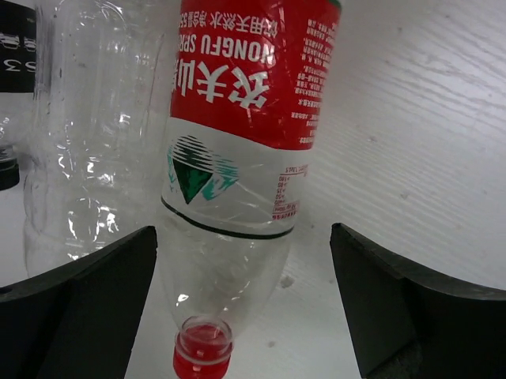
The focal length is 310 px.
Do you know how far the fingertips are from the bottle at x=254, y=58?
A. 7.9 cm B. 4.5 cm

A

